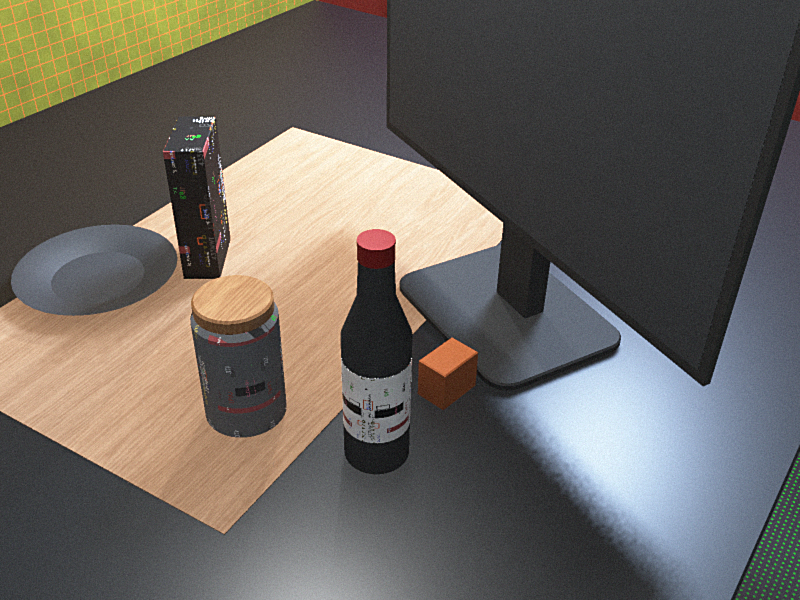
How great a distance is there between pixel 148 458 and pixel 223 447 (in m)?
0.067

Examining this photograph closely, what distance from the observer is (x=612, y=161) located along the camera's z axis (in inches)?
28.83

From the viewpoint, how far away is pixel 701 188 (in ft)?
2.140

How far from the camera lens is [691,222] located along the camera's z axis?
67.1cm

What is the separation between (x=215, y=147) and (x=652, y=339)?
0.527 m

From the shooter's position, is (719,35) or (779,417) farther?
(779,417)

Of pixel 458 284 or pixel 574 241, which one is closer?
pixel 574 241

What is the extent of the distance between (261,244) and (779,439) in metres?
0.621

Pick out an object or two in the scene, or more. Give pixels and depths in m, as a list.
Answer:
- jar (239, 355): 0.747 m
- box (198, 196): 0.949 m

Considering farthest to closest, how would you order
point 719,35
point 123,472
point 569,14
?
1. point 123,472
2. point 569,14
3. point 719,35

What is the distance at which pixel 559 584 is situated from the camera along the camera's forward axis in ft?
2.269

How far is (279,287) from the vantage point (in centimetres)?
100.5

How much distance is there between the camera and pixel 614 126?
2.355 feet

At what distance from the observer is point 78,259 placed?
103.8 cm

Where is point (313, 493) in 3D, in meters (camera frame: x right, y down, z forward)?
(-0.076, 0.169, 0.762)

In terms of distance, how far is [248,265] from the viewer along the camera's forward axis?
3.411ft

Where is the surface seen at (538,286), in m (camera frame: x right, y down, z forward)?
(0.148, -0.014, 0.930)

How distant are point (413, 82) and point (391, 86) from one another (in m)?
0.057
